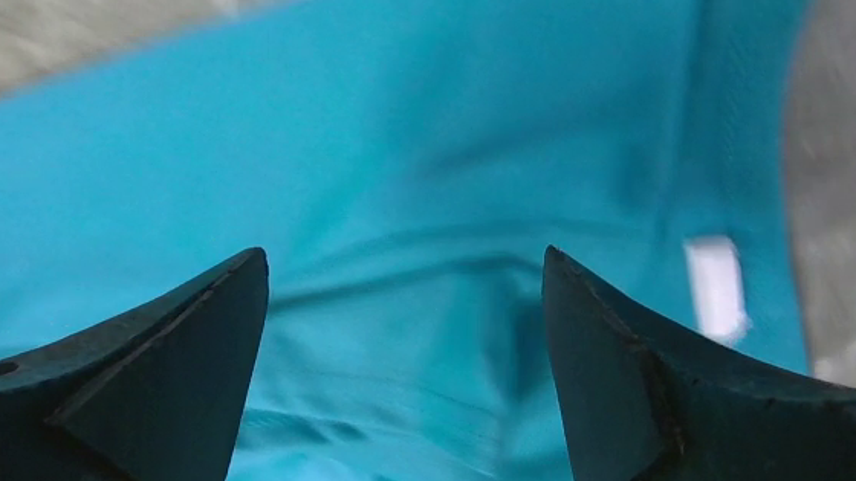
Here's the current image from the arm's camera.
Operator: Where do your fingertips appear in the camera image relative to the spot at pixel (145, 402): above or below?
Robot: above
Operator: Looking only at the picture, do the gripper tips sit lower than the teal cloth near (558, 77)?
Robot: yes
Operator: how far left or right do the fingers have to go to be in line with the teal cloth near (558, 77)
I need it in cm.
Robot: 4.1 centimeters to the right
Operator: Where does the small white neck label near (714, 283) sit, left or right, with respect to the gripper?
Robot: right
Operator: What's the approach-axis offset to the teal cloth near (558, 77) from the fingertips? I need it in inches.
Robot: 1.8 inches
